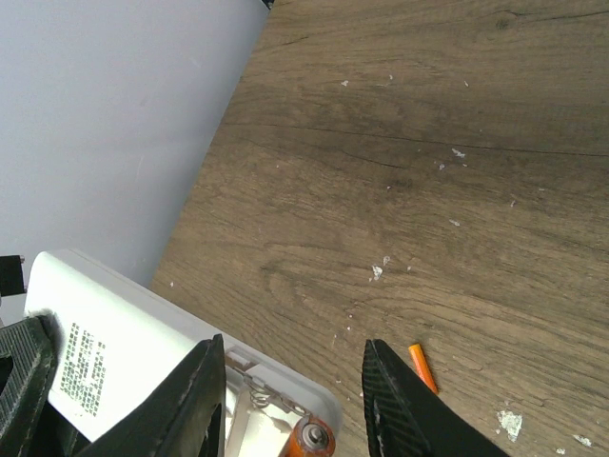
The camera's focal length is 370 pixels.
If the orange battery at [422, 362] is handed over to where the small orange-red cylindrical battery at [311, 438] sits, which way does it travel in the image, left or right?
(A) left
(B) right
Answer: (A) left
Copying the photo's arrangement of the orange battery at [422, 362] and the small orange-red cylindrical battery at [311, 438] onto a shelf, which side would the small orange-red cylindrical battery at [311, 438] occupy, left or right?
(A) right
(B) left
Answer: (B) left
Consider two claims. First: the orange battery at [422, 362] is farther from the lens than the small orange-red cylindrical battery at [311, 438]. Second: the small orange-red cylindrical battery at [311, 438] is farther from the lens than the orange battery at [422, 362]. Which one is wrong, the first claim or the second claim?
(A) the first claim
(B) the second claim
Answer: (B) the second claim
